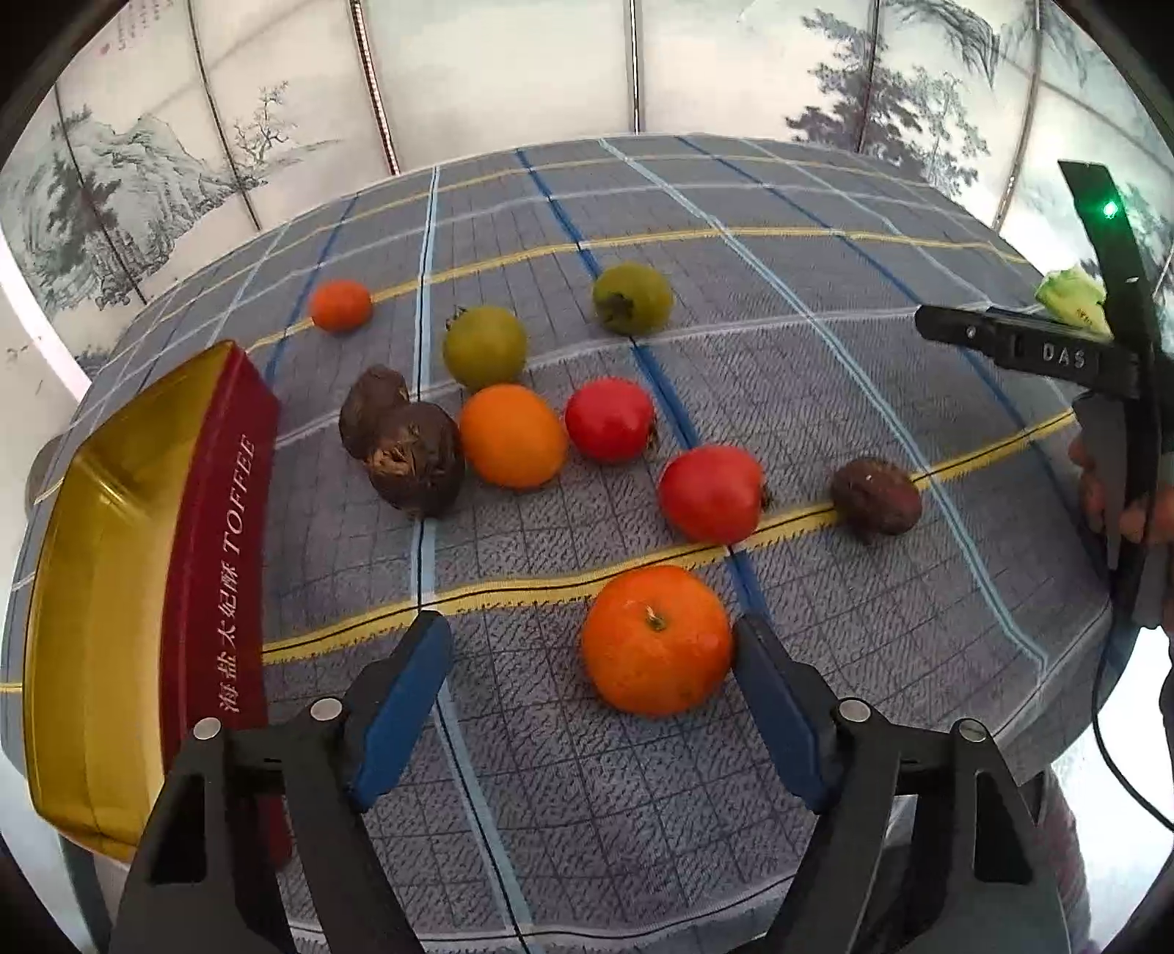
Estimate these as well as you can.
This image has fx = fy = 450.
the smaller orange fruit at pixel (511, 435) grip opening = 3 cm
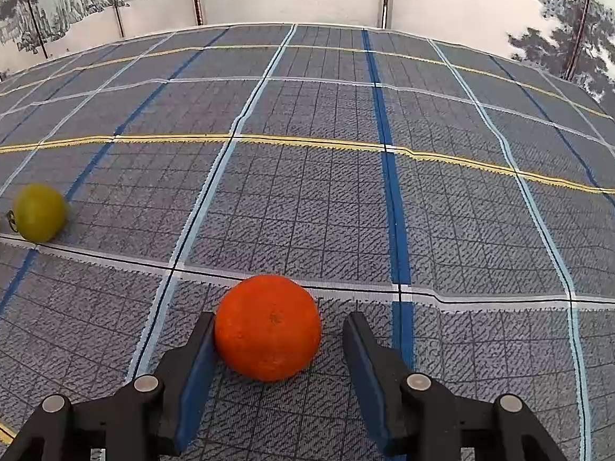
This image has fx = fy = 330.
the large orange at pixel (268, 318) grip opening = 3 cm
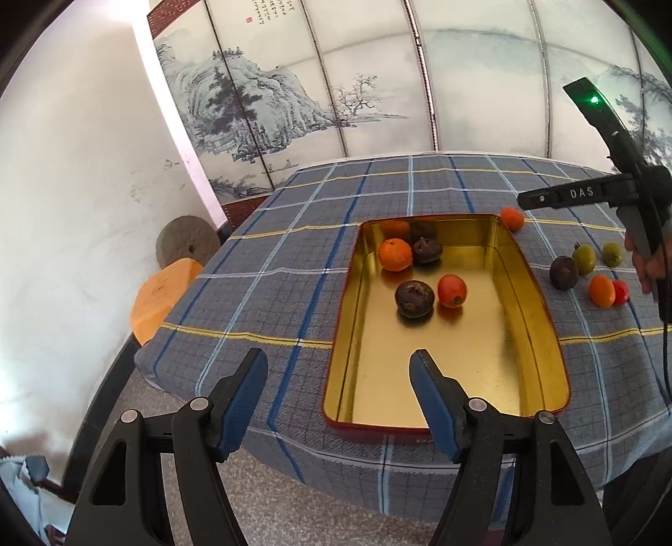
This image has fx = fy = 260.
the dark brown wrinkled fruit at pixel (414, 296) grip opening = 4 cm
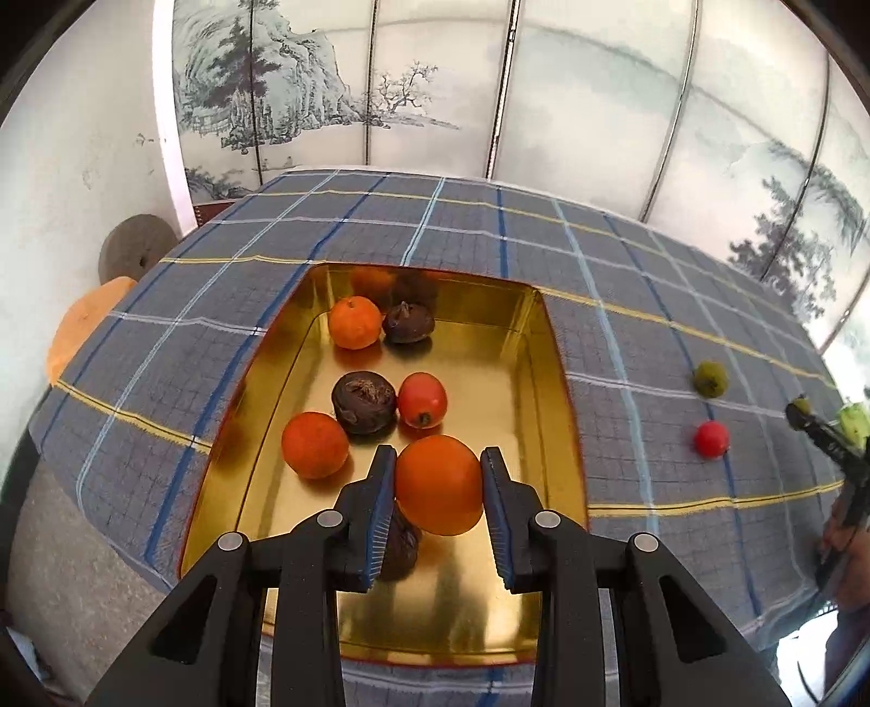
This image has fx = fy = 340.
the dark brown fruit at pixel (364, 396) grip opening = 4 cm
